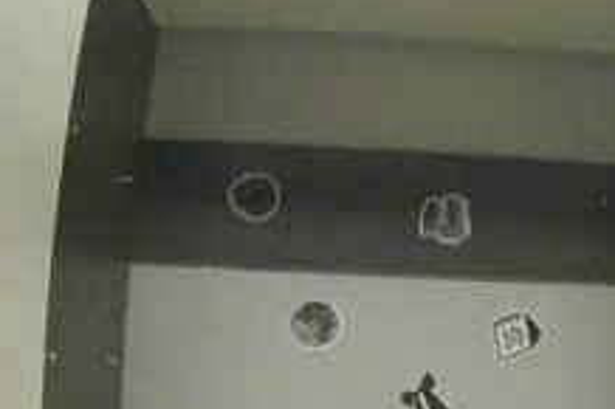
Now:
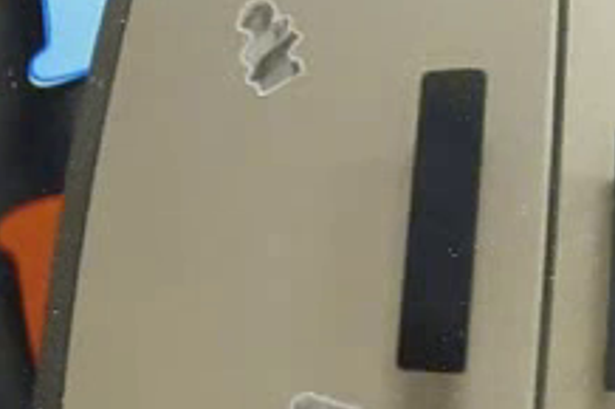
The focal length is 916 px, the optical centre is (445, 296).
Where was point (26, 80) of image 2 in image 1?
out of view
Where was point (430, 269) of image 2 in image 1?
moved
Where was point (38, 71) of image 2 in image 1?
out of view
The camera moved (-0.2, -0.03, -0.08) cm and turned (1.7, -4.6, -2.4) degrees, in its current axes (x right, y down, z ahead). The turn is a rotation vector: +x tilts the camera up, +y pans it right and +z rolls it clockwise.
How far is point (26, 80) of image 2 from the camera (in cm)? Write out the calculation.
Match in image 1: out of view, so can't triangulate
Depth by eye: about 116.5 cm
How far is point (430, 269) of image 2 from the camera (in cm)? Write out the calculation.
Match in image 1: it moved, so can't triangulate
Depth by eye: about 38.4 cm
